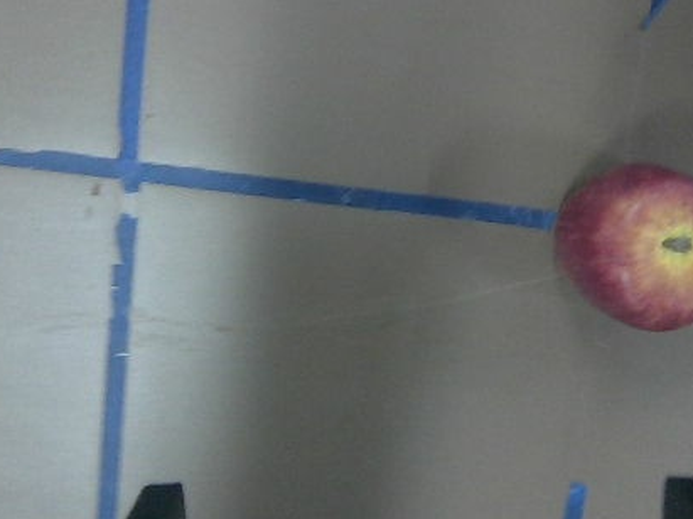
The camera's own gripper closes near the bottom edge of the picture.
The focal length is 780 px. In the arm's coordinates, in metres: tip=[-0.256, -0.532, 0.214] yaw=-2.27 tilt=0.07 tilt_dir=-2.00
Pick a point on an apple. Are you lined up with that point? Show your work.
Apple: pixel (651, 245)
Going straight down, the gripper lands at: (356, 289)
Error right in the image ≈ 0.122 m
Error up in the image ≈ 0.027 m
Image right, in the arm's axes = (cos(yaw), sin(yaw)) = (cos(-2.27), sin(-2.27)) = (-0.644, -0.765)
Image up, in the arm's axes = (-sin(yaw), cos(yaw)) = (0.765, -0.644)
Move = error right × image right + error up × image up = 0.122 × (-0.644, -0.765) + 0.027 × (0.765, -0.644) = (-0.058, -0.111) m
New position = tip + move = (-0.256, -0.532) + (-0.058, -0.111) = (-0.314, -0.643) m
Distance to move = √((-0.058)² + (-0.111)²) = 0.125 m
Lined up (within 0.02 m)? 0.125 ≥ 0.02, so no
